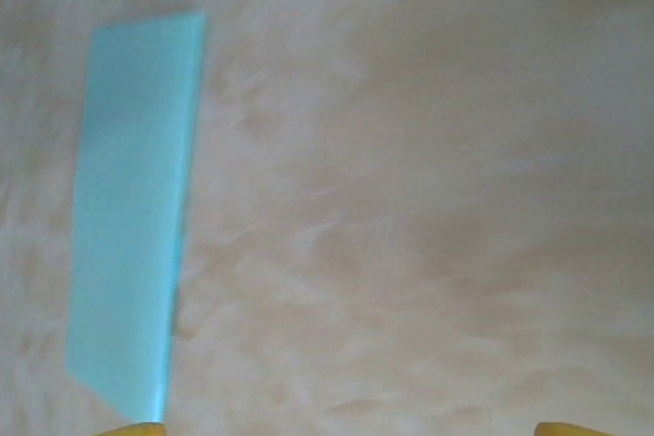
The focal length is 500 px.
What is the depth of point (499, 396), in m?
0.15
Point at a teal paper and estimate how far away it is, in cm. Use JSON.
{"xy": [144, 66], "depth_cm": 24.2}
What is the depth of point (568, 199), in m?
0.14
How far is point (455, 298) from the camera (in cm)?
15.4
